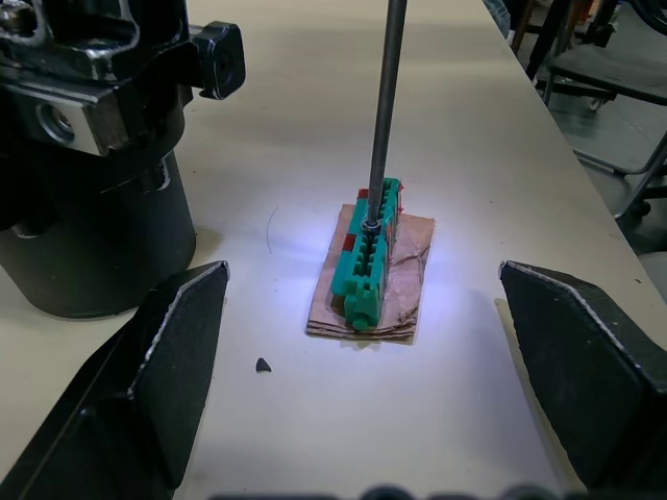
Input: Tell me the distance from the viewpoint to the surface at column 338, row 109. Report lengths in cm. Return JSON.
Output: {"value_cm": 19.1}
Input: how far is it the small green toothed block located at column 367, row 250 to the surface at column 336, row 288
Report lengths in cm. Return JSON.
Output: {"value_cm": 1.4}
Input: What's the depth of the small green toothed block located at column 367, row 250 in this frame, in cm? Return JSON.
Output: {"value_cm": 10.8}
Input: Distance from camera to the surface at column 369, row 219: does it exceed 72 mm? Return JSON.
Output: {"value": true}
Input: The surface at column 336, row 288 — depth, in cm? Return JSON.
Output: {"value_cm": 10.1}
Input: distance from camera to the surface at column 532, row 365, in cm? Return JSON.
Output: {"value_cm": 9.0}
